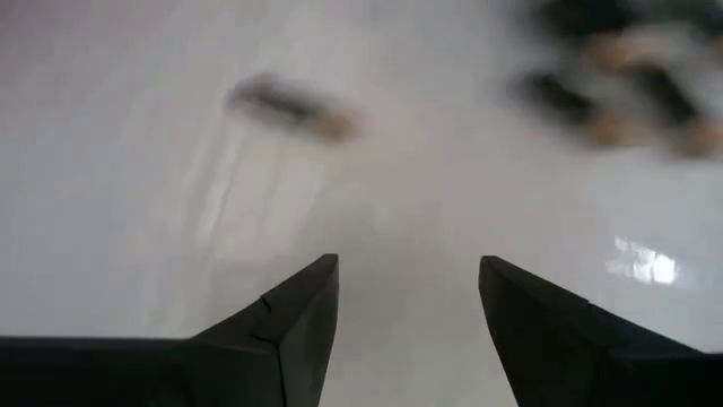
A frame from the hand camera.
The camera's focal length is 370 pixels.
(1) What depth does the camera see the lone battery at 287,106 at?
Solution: Estimated at 14.2 cm.
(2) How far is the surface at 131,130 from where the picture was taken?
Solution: Around 13.6 cm.
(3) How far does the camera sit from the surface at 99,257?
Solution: The depth is 13.2 cm.
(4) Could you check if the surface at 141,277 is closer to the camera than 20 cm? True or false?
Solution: true
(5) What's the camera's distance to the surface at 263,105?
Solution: It's roughly 14.1 cm from the lens.
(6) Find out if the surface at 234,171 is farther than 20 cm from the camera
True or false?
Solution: false
